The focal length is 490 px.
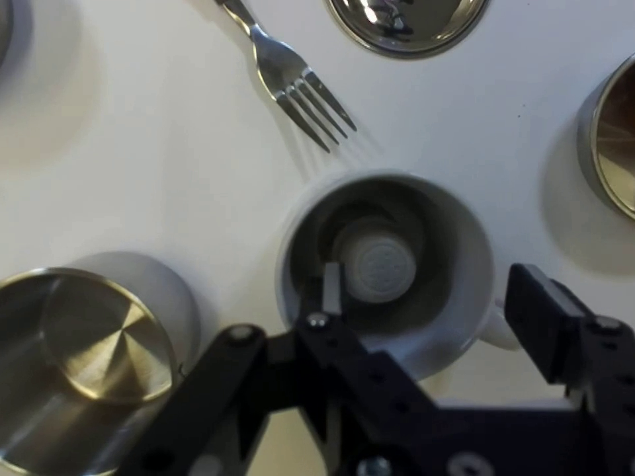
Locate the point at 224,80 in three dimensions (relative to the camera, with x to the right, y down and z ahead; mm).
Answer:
(-49, -83, 259)

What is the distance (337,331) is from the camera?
120 millimetres

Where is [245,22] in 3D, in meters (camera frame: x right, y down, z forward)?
(-0.037, -0.112, 0.253)

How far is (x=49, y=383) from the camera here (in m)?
0.265

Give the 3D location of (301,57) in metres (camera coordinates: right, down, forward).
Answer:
(-0.008, -0.096, 0.257)

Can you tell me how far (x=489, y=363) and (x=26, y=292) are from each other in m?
0.249

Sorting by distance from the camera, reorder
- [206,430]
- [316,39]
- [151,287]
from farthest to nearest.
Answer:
[316,39], [151,287], [206,430]

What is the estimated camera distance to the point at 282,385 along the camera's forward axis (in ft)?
0.377

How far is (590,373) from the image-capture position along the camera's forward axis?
0.320 feet

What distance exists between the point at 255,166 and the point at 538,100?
15.7cm

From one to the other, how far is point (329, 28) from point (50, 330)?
22.2cm

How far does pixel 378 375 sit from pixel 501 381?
21.6 centimetres

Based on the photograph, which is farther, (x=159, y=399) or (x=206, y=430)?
(x=159, y=399)

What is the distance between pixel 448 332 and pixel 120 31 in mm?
221

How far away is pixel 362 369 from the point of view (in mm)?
97

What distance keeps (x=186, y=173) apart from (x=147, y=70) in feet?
0.186

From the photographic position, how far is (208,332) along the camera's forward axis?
27.8 cm

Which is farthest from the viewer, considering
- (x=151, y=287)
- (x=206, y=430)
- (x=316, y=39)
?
(x=316, y=39)

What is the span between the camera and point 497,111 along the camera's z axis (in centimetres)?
25.9

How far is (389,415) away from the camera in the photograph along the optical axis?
0.085 metres

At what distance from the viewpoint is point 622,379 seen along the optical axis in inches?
3.68

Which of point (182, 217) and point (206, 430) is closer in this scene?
point (206, 430)

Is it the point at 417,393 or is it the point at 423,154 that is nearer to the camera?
the point at 417,393
